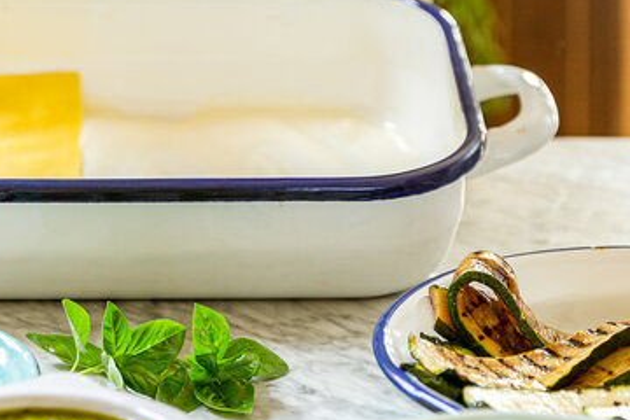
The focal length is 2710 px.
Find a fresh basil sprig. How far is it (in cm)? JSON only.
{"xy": [165, 359], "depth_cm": 111.0}
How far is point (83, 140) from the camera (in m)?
1.324
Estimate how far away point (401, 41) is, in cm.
136.3
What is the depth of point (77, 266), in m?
1.188
